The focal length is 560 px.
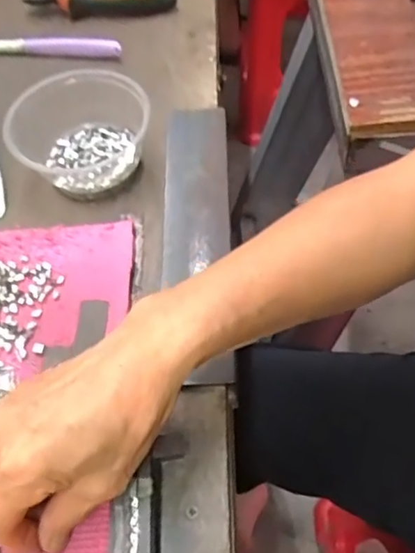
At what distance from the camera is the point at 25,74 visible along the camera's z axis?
0.54m

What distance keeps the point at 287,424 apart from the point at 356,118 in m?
0.29

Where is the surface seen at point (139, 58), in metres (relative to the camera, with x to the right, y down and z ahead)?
(-0.063, -0.203, 0.525)

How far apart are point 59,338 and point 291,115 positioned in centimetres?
62.8

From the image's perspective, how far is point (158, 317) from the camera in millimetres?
280

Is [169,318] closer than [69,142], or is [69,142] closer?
[169,318]

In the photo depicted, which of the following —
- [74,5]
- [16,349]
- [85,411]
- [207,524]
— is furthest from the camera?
[74,5]

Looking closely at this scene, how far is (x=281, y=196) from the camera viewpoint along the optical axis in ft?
3.44

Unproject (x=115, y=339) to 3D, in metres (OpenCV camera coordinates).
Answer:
(-0.046, 0.032, 0.280)

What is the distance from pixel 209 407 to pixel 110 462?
98 millimetres

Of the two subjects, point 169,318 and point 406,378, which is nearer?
point 169,318

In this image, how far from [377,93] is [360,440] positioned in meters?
0.32

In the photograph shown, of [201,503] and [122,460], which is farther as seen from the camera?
[201,503]

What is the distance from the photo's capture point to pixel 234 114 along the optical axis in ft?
4.80

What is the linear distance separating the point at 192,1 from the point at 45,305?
0.36m

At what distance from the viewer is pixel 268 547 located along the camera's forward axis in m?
0.96

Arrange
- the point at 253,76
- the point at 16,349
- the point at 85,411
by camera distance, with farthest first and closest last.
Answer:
the point at 253,76 > the point at 16,349 > the point at 85,411

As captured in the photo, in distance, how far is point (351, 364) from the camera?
0.50 m

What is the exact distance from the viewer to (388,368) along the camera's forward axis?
49.7 centimetres

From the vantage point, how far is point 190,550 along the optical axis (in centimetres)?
30.4

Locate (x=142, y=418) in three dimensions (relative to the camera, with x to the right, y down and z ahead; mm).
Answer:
(-30, 67, 261)

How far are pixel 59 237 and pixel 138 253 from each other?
5.9 cm

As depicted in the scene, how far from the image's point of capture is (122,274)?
391 mm
